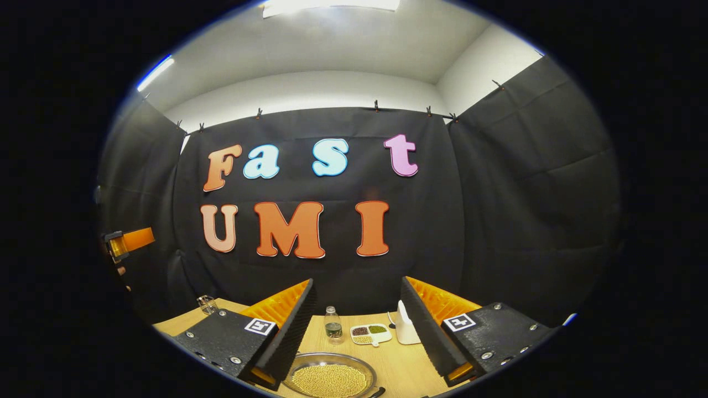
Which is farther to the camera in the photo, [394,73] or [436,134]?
[394,73]

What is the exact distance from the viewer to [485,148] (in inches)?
31.89

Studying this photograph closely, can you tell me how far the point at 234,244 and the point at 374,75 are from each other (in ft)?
10.961

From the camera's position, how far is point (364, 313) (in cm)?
74.3

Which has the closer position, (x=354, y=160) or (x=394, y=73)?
(x=354, y=160)

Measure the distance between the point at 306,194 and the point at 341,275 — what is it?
0.476 m

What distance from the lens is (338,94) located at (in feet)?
6.907

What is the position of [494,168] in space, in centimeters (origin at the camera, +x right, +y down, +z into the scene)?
(78.3, -22.2, 73.7)

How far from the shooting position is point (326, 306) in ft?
2.431

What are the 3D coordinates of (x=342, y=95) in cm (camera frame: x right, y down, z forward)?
(-16.4, -175.7, 211.0)

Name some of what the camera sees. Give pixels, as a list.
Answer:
- table (399, 362)

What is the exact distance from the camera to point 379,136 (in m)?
0.982

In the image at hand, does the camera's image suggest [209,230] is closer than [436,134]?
Yes

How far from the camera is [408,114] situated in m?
1.084

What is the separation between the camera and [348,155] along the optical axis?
916mm

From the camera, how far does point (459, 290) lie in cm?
73.3

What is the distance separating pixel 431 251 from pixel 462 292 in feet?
1.138

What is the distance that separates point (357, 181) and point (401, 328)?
29.93 inches
